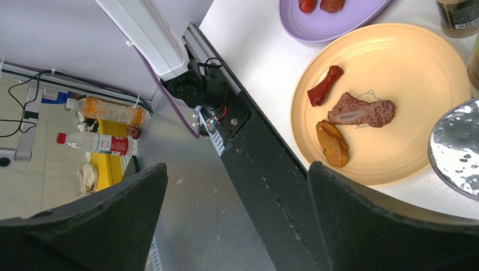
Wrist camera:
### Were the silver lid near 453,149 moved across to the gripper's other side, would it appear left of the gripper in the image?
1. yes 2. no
1

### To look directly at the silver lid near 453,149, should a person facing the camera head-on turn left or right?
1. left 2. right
1

